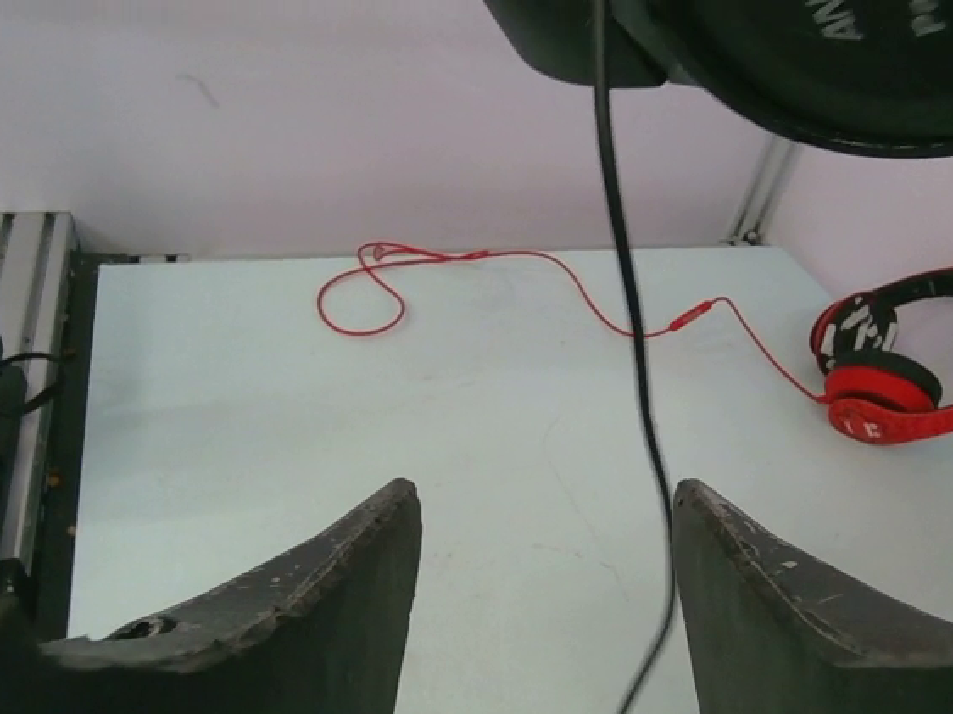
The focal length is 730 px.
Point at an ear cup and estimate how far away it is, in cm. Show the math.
Position in the image: (882, 377)
Opposite edges: (831, 372), (941, 388)
Apparent span = √((941 − 831)² + (388 − 372)²) = 111 px
True span ≈ 8.4 cm
Depth = focal length × true span / apparent span = 730 × 8.4 / 111 = 55.2 cm
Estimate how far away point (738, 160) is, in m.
0.844
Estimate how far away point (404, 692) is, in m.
0.392
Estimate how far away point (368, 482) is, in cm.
48.9
